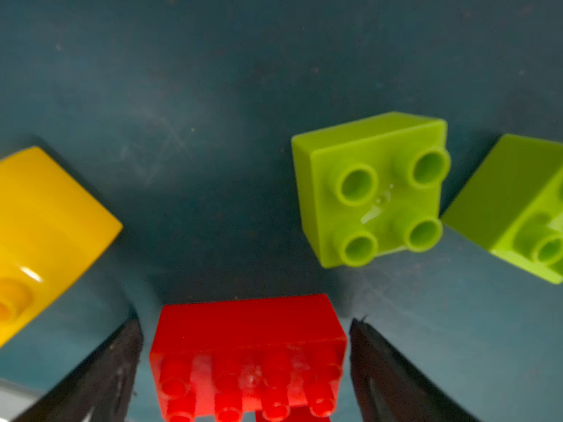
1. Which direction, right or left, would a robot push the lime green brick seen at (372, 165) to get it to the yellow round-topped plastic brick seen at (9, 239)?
Left.
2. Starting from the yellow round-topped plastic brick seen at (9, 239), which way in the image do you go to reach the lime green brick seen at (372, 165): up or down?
Up.
